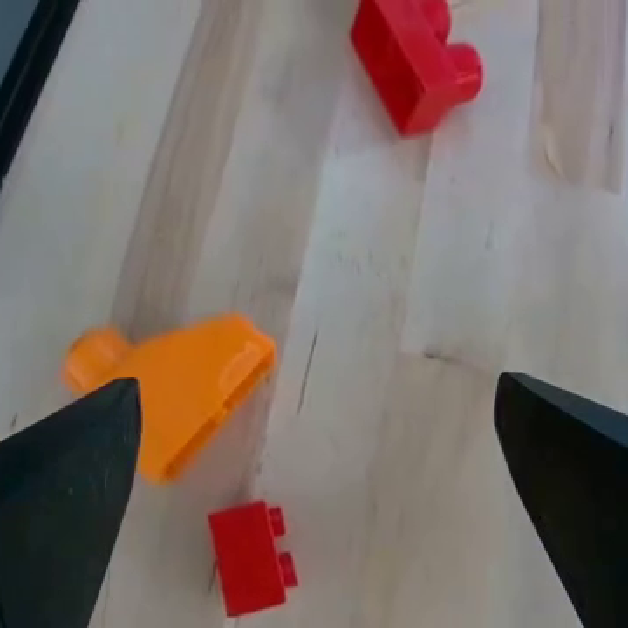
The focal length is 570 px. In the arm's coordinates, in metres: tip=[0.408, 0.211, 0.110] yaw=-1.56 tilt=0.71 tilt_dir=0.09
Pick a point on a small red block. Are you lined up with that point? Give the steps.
Small red block: at (252, 559)
Going straight down, the gripper lands at: (326, 464)
Offset right in the picture ≈ -0.024 m
Offset up in the picture ≈ -0.032 m
Picture right, in the arm's axes = (cos(yaw), sin(yaw)) = (cos(-1.56), sin(-1.56)) = (0.011, -1.000)
Picture up, in the arm's axes = (-sin(yaw), cos(yaw)) = (1.000, 0.011)
Move = offset right * picture right + offset up * picture up = -0.024 * (0.011, -1.000) + (-0.032) * (1.000, 0.011) = (-0.032, 0.024) m
New position = tip + move = (0.408, 0.211) + (-0.032, 0.024) = (0.376, 0.235) m
Distance to move = sqrt((-0.032)^2 + 0.024^2) = 0.040 m
Lined up (within 0.02 m)? 0.040 >= 0.02, so no
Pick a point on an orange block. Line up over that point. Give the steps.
Orange block: at (175, 393)
Going straight down, the gripper lands at: (326, 464)
Offset right in the picture ≈ -0.052 m
Offset up in the picture ≈ 0.021 m
Picture right, in the arm's axes = (cos(yaw), sin(yaw)) = (cos(-1.56), sin(-1.56)) = (0.011, -1.000)
Picture up, in the arm's axes = (-sin(yaw), cos(yaw)) = (1.000, 0.011)
Move = offset right * picture right + offset up * picture up = -0.052 * (0.011, -1.000) + 0.021 * (1.000, 0.011) = (0.020, 0.052) m
New position = tip + move = (0.408, 0.211) + (0.020, 0.052) = (0.428, 0.263) m
Distance to move = sqrt(0.020^2 + 0.052^2) = 0.056 m
Lined up to begin with (within 0.02 m)? 0.056 >= 0.02, so no
